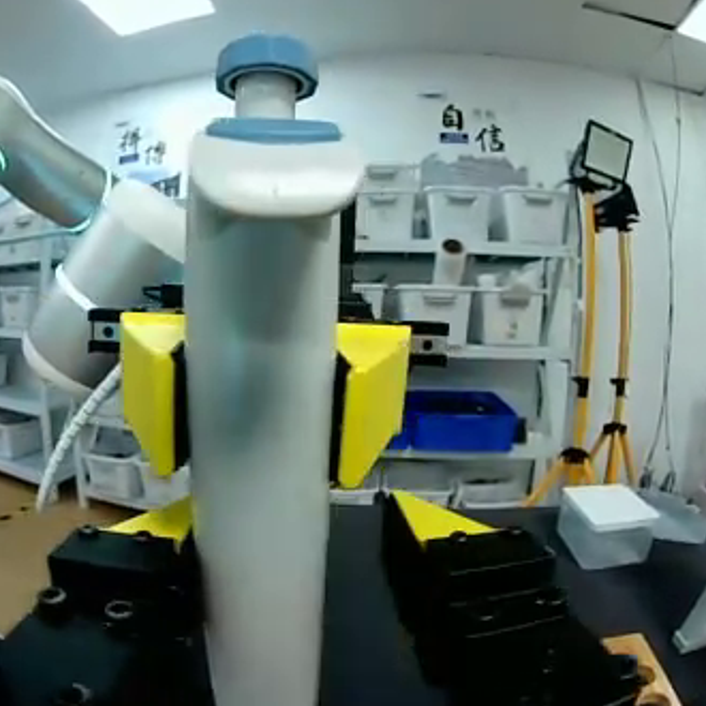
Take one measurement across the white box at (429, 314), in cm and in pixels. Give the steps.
Real size ~ 28.5 cm
Opposite edges: (397, 312), (470, 317)
Size in pixels = sqrt((470 - 397)**2 + (317 - 312)**2) = 73 px
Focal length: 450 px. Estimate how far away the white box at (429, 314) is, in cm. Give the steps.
Distance from the camera = focal length * real size / size in pixels = 450 * 28.5 / 73 = 175.7 cm
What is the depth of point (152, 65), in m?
2.384
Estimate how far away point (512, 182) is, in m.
2.128
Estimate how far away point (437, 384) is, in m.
2.261
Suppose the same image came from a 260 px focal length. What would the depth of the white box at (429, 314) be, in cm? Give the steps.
Distance from the camera = focal length * real size / size in pixels = 260 * 28.5 / 73 = 101.5 cm
